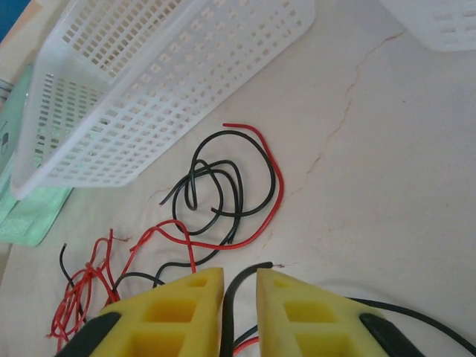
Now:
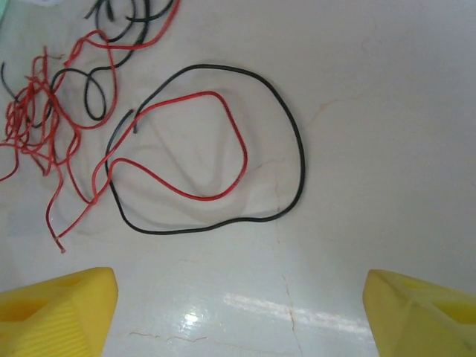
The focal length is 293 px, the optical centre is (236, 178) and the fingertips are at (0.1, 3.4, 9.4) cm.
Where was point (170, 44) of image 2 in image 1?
[273, 247]
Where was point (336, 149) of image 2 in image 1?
out of view
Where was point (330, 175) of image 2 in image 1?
out of view
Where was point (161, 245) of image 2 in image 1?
out of view
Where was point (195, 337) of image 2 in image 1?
out of view
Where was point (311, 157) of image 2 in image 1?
out of view
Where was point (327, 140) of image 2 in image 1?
out of view
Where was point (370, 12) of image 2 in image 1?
out of view
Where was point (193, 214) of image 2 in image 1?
out of view
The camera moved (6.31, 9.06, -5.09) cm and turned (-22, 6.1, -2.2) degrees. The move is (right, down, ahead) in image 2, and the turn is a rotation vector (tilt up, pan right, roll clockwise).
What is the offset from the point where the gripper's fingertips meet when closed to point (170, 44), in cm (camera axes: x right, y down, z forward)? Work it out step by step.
In image 1: (273, 247)
Lens distortion: small
Without the rotation = (273, 247) rotated by (22, -6.1, 2.2) degrees = (240, 133)
Shift in y = 133 − 44 = 89 px
Pixels from centre = 133 − 178 = -45 px
Depth = (focal length × move down − pixels from centre × move ahead) / shift = (293 × 9.06 − (-45) × (-5.09)) / 89 = (2654.58 − 229.05) / 89 = 2425.53 / 89 = 27.3 cm
Right of the camera = (x − centre x) × depth / focal length = (170 − 236) × 27.3 / 293 = -6.1 cm
Down from the camera = (y − centre y) × depth / focal length = (44 − 178) × 27.3 / 293 = -12.5 cm
From the fingertips = (right, down, depth) − fingertips = (-6.1, -12.5, 27.3) − (0.1, 3.4, 9.4) = (-6.2, -15.9, 17.9) cm
Is that point where the fingertips would close? no
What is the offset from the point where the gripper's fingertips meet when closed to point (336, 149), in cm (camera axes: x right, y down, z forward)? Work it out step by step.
In image 1: out of view, so can't triangulate
Depth by eye ≈ 18.8 cm
Right of the camera = (x − centre x) × depth / focal length = (336 − 236) × 18.8 / 293 = 6.4 cm
Down from the camera = (y − centre y) × depth / focal length = (149 − 178) × 18.8 / 293 = -1.9 cm
From the fingertips = (right, down, depth) − fingertips = (6.4, -1.9, 18.8) − (0.1, 3.4, 9.4) = (6.3, -5.3, 9.4) cm
Is that point where the fingertips would close? no
